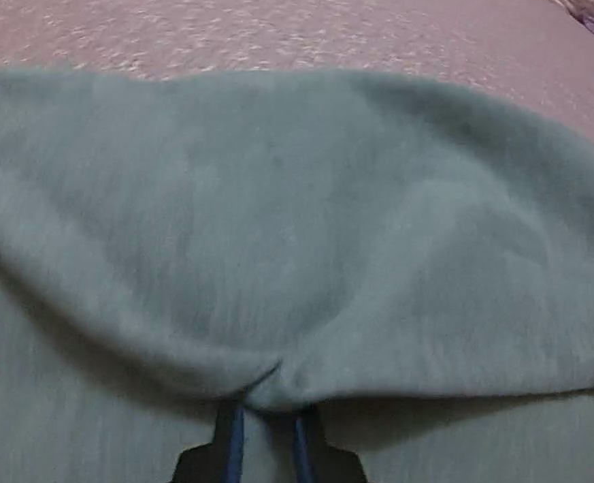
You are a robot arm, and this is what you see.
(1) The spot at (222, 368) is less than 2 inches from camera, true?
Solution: no
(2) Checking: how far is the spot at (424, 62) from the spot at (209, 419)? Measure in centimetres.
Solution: 29.7 centimetres
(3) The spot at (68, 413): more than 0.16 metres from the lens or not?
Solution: no
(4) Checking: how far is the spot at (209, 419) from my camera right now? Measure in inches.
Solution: 4.6 inches
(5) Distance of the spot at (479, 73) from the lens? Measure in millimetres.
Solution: 316 millimetres
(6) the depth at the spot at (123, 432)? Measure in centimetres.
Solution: 11.0 centimetres
